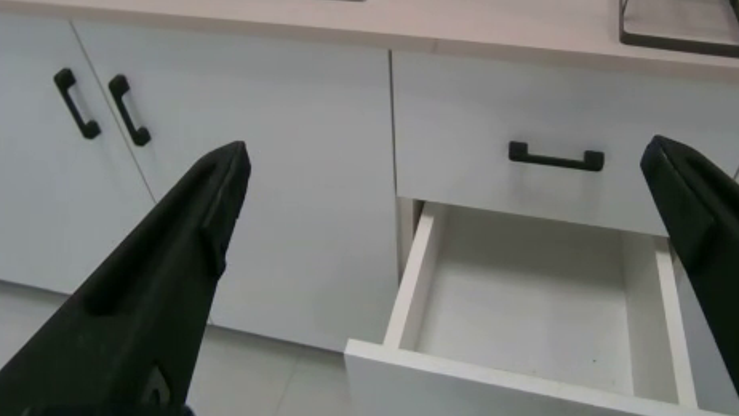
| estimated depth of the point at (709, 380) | 77.9 cm. |
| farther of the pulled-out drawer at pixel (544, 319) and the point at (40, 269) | The point at (40, 269). |
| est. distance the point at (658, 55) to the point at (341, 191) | 40.3 cm. |
